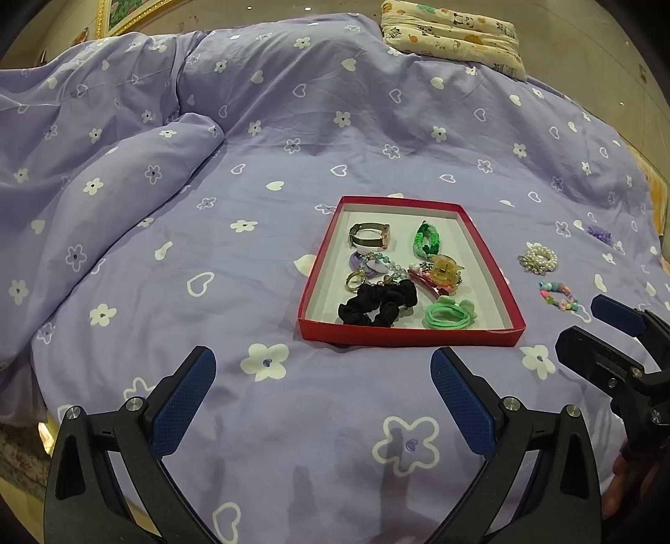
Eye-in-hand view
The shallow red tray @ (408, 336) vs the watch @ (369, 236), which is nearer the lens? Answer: the shallow red tray
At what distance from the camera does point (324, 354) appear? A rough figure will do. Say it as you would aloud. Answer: two hundred fifteen millimetres
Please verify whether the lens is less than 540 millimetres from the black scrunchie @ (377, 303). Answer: yep
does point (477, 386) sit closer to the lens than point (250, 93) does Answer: yep
